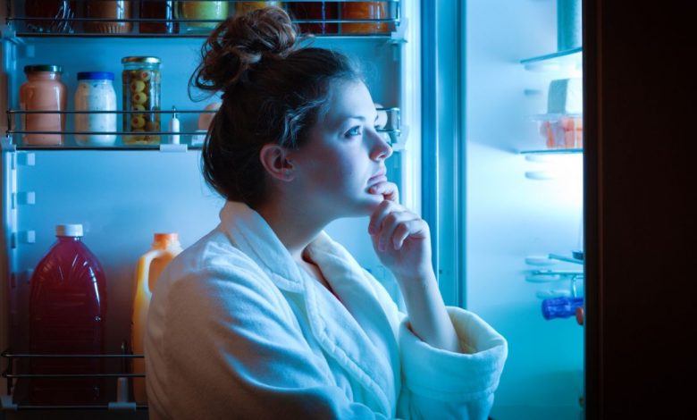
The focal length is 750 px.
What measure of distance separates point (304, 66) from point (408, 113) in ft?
1.98

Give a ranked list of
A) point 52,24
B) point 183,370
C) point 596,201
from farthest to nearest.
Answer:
point 52,24 → point 183,370 → point 596,201

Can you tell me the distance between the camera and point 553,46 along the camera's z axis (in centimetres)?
175

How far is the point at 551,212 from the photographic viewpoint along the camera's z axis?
1792 millimetres

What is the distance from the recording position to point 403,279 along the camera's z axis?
4.45 feet

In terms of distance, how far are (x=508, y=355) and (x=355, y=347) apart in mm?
672

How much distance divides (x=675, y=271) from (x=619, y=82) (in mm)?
214

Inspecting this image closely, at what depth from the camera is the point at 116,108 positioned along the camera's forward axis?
183cm

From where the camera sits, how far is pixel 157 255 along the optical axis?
1776 millimetres

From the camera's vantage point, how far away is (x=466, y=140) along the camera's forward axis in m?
1.74

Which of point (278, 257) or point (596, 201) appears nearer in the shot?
point (596, 201)

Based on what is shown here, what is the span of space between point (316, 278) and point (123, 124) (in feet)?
2.18

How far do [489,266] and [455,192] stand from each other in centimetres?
19

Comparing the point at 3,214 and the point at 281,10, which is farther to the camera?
the point at 3,214

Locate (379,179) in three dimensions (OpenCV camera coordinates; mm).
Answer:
(53, -53, 1283)

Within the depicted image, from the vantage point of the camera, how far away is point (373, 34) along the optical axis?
1712 mm

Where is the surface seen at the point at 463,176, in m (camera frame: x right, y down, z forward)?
(0.27, -0.08, 1.74)

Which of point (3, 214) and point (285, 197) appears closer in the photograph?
point (285, 197)

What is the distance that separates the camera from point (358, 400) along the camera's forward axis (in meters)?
1.24

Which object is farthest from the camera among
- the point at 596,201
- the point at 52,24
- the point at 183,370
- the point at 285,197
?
the point at 52,24

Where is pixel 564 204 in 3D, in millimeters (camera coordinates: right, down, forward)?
(511, -14, 1779)

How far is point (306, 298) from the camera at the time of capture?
4.02ft

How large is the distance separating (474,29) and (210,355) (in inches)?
41.4
